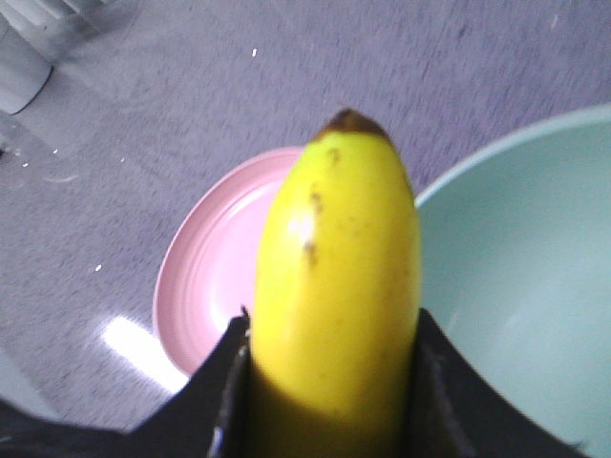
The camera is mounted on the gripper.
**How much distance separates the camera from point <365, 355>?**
The camera is separated from point <365, 355> by 8.4 centimetres.

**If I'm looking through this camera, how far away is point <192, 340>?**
From the viewpoint of this photo, point <192, 340> is 38.3 centimetres away.

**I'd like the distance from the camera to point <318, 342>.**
Point <318, 342> sits 8.3 centimetres from the camera.

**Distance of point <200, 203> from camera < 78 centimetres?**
Yes.

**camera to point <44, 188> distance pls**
Measured from the camera, point <44, 188> is 72.6 centimetres away.

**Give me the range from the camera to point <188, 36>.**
Seen from the camera, point <188, 36> lies at a depth of 72.5 centimetres.

